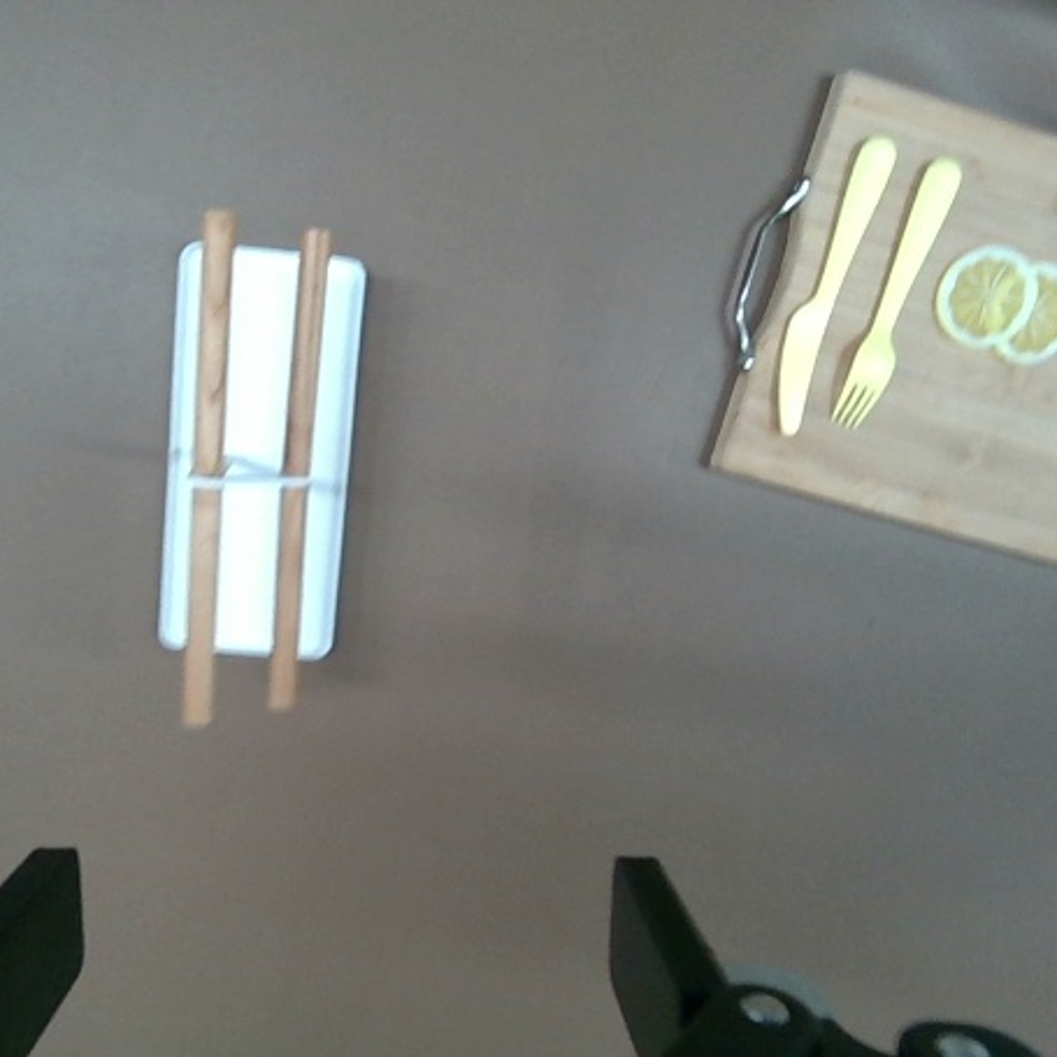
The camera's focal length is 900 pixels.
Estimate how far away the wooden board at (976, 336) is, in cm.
52.8
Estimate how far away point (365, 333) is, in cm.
53.4
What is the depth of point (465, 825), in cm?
60.3
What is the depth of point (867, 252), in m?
0.53
